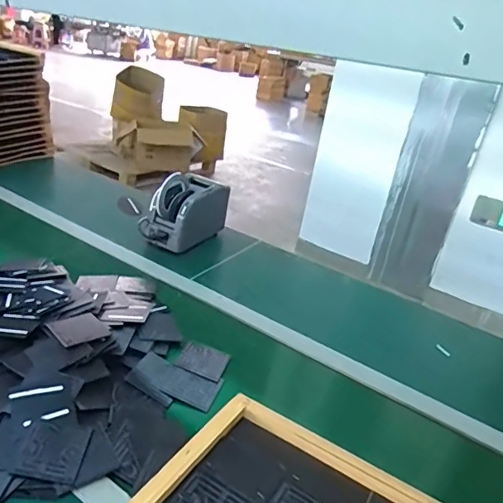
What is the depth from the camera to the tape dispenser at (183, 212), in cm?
119.0
